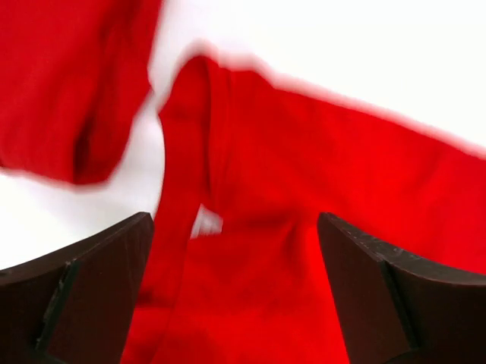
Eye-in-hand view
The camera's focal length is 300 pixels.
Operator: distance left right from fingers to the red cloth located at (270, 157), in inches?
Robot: right by 0.9
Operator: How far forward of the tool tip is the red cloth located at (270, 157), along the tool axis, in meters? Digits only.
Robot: 0.058
